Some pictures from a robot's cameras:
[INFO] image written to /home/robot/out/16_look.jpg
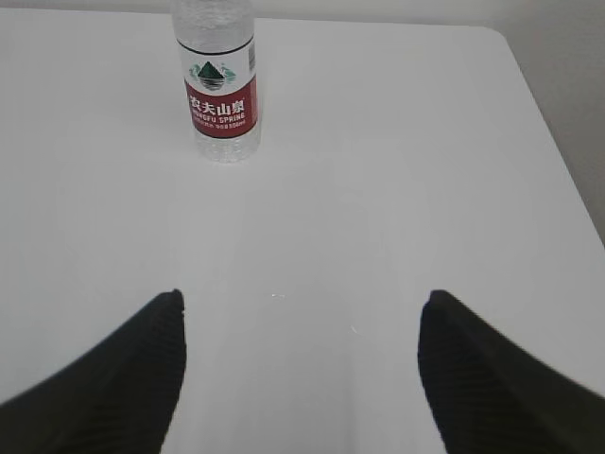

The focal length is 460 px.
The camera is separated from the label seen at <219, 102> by 15.7 in.
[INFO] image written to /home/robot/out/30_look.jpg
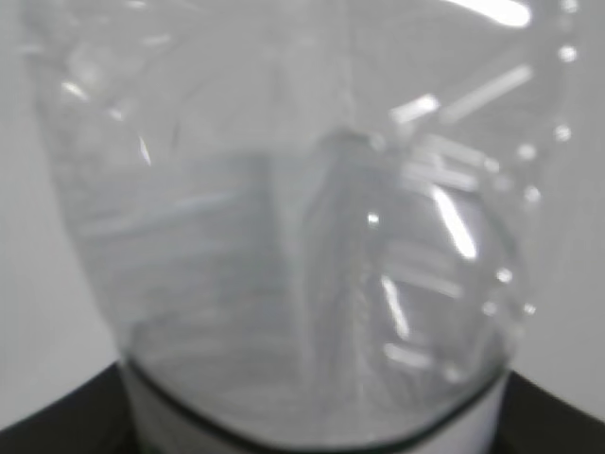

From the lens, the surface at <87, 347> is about 13.6 in away.
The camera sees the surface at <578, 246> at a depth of 12.8 in.
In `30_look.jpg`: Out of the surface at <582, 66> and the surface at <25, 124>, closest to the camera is the surface at <25, 124>.
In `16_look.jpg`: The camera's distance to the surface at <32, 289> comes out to 14.1 in.
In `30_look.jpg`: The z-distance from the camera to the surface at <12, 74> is 11.3 in.
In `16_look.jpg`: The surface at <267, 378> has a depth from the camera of 12.8 in.
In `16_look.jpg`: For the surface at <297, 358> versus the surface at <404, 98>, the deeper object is the surface at <404, 98>.
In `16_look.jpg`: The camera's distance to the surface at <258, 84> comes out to 21.0 in.
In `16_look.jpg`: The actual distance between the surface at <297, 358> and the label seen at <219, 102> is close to 8.7 in.
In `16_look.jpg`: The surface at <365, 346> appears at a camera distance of 13.5 in.
